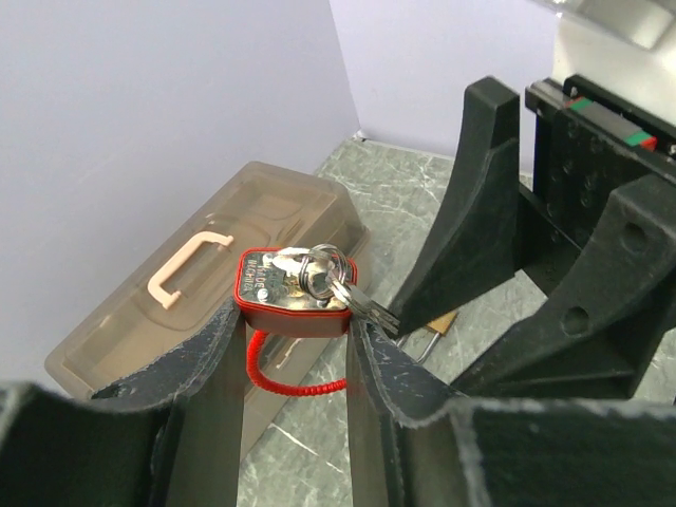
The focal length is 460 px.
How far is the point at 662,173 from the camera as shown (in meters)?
0.122

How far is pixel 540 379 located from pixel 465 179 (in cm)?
7.9

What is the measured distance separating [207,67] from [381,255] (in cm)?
41.8

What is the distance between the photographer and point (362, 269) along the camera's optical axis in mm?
706

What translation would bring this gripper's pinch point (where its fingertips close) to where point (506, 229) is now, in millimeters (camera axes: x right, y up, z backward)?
(83, 28, -47)

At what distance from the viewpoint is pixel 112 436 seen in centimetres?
3.1

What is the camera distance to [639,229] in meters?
0.122

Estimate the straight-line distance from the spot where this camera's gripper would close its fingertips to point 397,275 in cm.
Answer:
61.8

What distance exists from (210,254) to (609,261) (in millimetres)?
514

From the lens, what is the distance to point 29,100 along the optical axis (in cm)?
54.0

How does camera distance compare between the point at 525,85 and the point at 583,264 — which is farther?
the point at 525,85

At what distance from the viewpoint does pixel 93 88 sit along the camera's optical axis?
592mm

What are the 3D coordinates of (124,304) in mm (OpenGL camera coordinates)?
(-264, -63, -552)

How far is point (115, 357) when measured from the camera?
50.7cm

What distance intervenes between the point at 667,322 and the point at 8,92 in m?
0.655

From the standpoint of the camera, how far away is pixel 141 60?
2.066 ft

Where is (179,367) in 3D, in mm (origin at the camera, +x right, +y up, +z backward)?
(-29, -21, -83)

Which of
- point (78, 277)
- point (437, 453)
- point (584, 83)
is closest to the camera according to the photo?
point (437, 453)

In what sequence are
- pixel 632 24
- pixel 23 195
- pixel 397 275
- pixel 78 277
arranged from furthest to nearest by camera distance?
1. pixel 397 275
2. pixel 78 277
3. pixel 23 195
4. pixel 632 24

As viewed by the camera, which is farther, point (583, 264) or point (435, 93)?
point (435, 93)

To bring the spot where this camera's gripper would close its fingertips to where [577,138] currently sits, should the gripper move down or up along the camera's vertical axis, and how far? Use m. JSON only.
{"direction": "up", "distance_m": 0.055}

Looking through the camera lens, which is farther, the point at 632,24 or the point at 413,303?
the point at 413,303

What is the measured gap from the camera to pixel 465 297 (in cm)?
21.6

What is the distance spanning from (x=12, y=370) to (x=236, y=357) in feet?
2.284

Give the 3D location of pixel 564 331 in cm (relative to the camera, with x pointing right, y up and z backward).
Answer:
(7.0, -2.4, -14.3)

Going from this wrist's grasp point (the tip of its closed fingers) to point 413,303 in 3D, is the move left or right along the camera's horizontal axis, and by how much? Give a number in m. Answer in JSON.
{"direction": "right", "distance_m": 0.045}

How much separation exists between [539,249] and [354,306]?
0.116 meters
